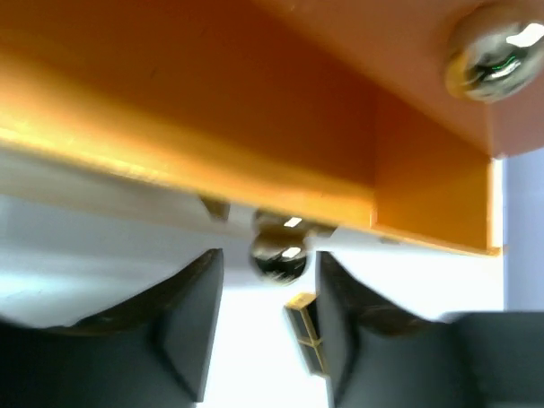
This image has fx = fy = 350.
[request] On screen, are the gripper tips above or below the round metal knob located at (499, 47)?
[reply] below
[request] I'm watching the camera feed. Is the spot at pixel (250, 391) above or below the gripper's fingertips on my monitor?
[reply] below
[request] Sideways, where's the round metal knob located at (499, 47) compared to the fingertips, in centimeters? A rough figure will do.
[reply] 6 to the right
